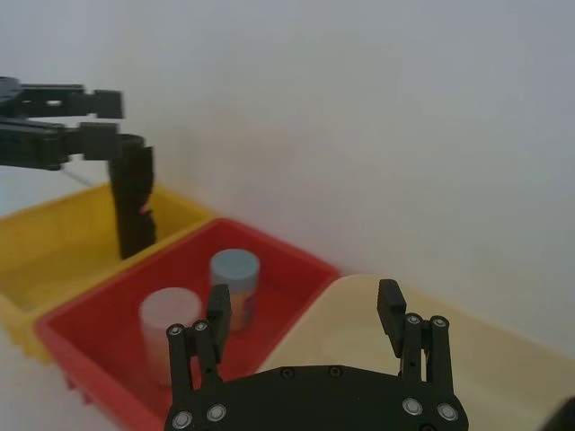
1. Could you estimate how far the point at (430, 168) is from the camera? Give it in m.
about 0.331 metres
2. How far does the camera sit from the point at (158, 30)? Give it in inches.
about 16.9 inches
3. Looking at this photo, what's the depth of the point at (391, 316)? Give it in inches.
about 6.1 inches
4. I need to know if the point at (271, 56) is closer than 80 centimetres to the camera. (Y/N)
Y
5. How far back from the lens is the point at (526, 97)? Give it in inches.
about 10.9 inches
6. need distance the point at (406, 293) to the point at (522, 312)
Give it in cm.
about 10.7 centimetres
